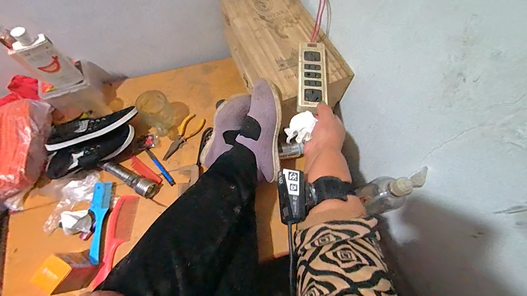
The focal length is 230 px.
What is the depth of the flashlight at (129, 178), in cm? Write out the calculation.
Edges: (100, 164), (157, 193)
Physical size across the line of sight ≈ 15.9 cm
Size in pixels = √((157 - 100)² + (193 - 164)²) = 64 px
Depth = focal length × physical size / size in pixels = 230 × 15.9 / 64 = 57.1 cm
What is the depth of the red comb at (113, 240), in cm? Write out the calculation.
Edges: (122, 196), (101, 282)
Physical size across the line of sight ≈ 20.3 cm
Size in pixels = √((122 - 101)² + (282 - 196)²) = 89 px
Depth = focal length × physical size / size in pixels = 230 × 20.3 / 89 = 52.5 cm
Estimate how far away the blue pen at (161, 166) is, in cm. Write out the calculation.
Edges: (146, 149), (174, 185)
Physical size across the line of sight ≈ 11.9 cm
Size in pixels = √((174 - 146)² + (185 - 149)²) = 46 px
Depth = focal length × physical size / size in pixels = 230 × 11.9 / 46 = 59.5 cm
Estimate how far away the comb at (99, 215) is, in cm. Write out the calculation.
Edges: (107, 181), (91, 262)
Physical size across the line of sight ≈ 19.2 cm
Size in pixels = √((107 - 91)² + (262 - 181)²) = 83 px
Depth = focal length × physical size / size in pixels = 230 × 19.2 / 83 = 53.2 cm
